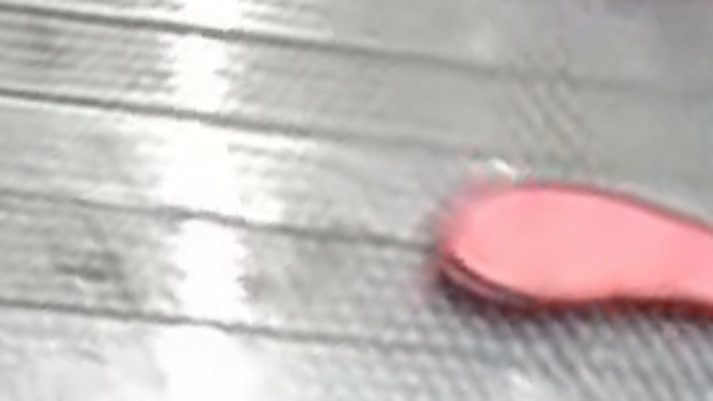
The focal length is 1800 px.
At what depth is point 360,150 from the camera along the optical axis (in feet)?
3.37

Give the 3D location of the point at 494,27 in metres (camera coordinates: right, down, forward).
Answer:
(0.081, -0.103, 1.080)

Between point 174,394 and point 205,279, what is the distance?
69mm

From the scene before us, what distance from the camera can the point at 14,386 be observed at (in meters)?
0.92

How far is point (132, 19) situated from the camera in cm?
106.3

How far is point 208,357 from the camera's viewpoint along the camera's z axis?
3.166ft

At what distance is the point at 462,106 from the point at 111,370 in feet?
0.85

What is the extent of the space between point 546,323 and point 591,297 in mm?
30

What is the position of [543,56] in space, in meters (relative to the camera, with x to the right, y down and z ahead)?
(0.110, -0.085, 1.074)

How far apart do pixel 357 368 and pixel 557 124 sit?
189 millimetres

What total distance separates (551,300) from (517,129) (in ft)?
0.35

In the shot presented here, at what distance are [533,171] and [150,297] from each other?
0.23m

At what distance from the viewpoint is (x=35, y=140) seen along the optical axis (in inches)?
39.55

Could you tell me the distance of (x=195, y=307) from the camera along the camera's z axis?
3.200 ft

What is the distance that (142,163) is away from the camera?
1.01 m

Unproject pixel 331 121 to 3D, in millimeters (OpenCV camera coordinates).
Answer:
(-14, -45, 1040)

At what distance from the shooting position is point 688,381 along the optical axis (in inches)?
38.63

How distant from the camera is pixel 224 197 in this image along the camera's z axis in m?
1.00
